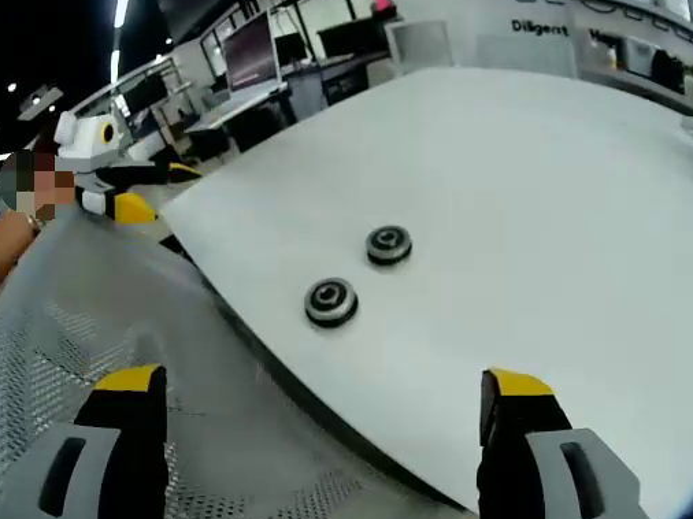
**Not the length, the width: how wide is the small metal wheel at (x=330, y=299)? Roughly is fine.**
About 4cm.

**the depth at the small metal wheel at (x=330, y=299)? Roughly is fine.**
About 23cm.

